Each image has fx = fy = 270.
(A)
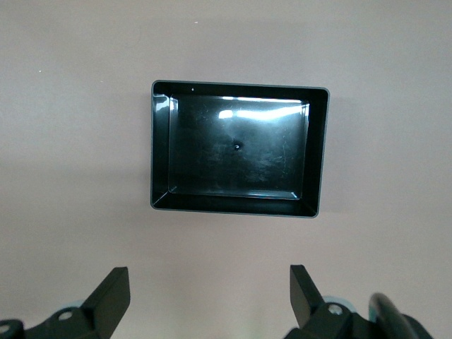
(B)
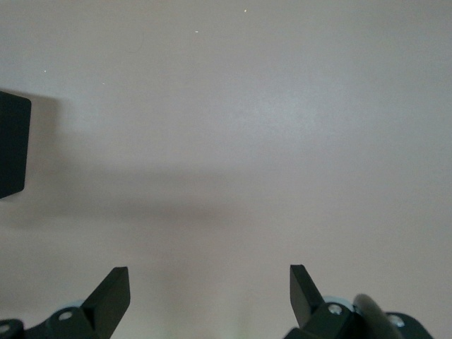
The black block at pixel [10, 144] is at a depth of 58.6 cm.
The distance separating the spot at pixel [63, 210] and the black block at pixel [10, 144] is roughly 18.6 cm.
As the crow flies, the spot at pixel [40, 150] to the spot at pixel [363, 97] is 75.8 cm.
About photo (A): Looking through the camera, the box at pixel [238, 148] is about 60.3 cm away.
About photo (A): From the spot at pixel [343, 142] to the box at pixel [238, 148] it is 22.8 cm.
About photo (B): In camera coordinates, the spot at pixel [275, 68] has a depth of 60.0 cm.
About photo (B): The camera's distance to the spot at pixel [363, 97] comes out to 59.9 cm.
